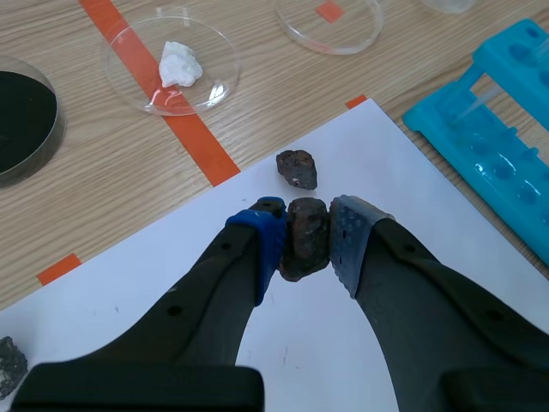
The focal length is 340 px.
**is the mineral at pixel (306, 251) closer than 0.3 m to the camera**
Yep.

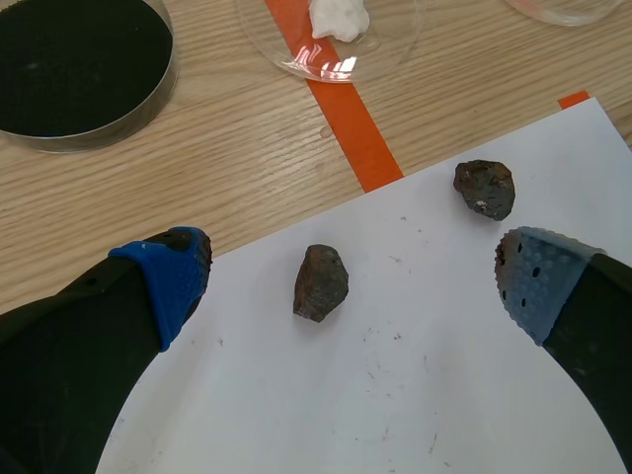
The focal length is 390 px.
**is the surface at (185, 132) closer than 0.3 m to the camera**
Yep.

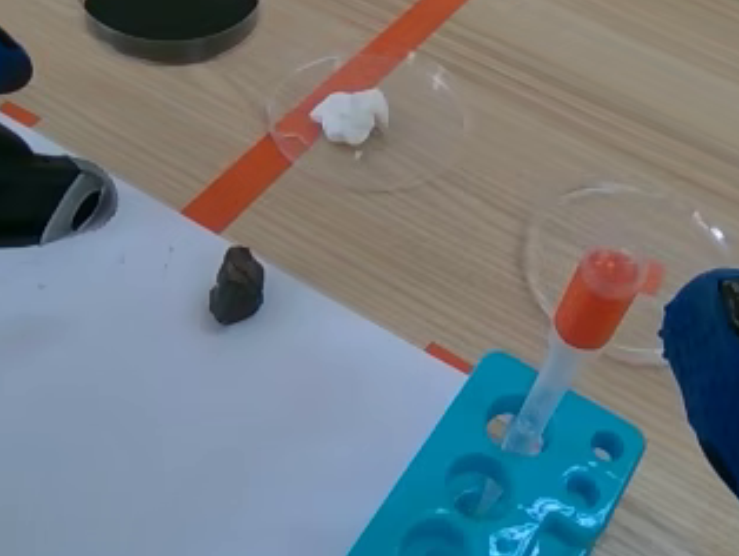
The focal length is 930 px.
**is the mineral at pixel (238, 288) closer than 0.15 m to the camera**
Nope.

